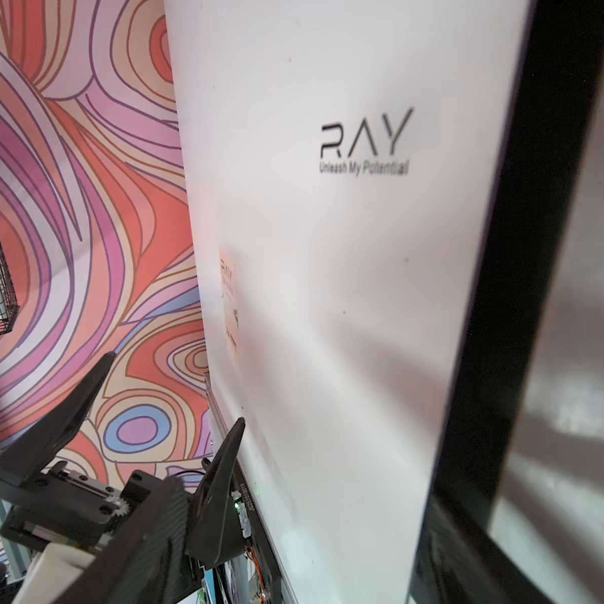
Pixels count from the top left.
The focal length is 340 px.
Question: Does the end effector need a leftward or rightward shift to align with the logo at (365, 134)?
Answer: right

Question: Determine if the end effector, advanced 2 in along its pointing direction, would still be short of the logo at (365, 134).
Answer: no

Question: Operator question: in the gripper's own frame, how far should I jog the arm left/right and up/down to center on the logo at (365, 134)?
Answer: right by 0.7 in and up by 3.3 in

